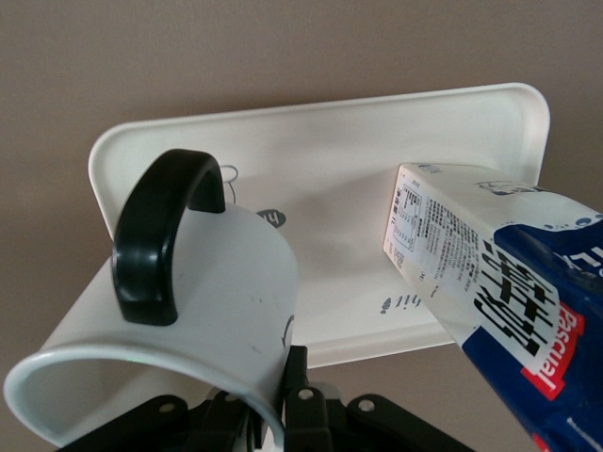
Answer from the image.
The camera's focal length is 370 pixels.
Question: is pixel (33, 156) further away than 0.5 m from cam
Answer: No

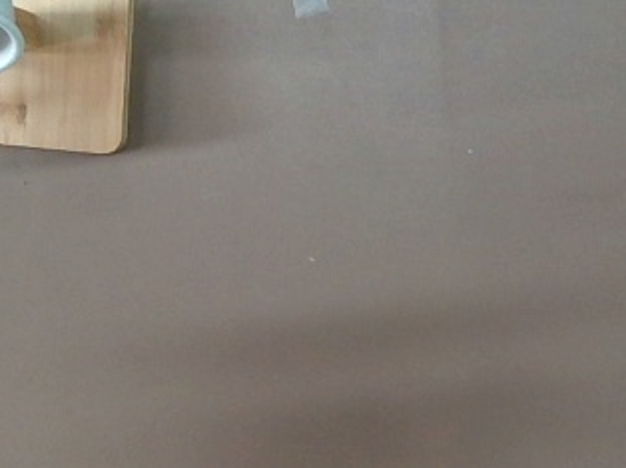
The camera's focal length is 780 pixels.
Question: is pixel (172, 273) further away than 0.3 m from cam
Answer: Yes

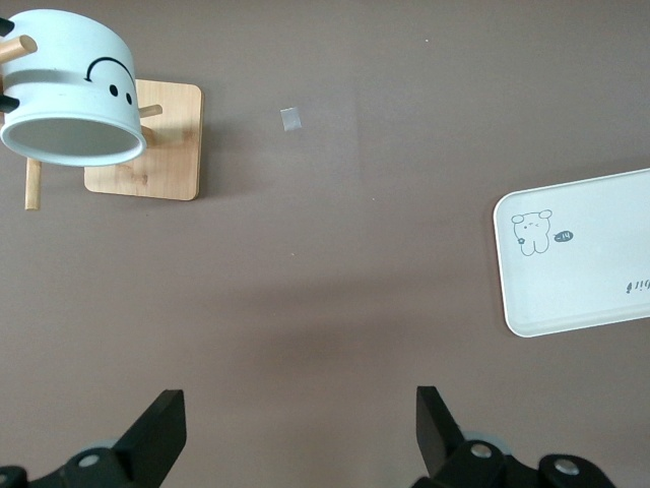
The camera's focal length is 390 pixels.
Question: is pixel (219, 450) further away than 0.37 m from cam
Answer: Yes

